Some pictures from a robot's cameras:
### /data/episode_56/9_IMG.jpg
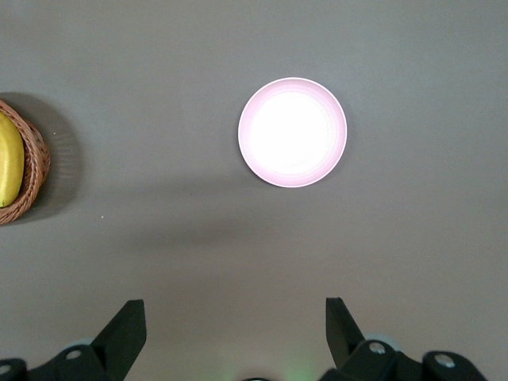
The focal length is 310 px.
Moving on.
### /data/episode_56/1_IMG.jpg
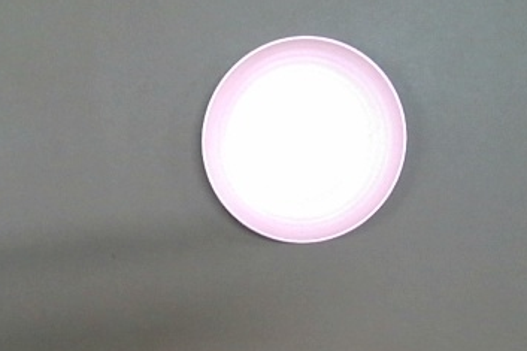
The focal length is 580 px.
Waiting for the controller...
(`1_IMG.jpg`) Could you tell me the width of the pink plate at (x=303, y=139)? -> Around 197 mm across.
